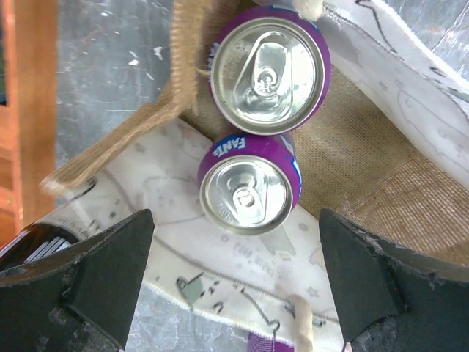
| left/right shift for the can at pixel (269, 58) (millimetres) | 17 to the right |
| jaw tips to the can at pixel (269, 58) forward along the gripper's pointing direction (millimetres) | 46 |
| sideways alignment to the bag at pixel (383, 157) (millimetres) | 135 to the right |
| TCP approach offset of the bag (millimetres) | 97 |
